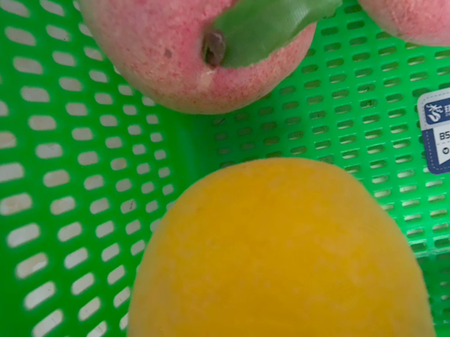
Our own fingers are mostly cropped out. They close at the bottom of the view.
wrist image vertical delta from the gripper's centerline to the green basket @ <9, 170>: 56 mm up.
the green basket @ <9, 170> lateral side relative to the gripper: Left.
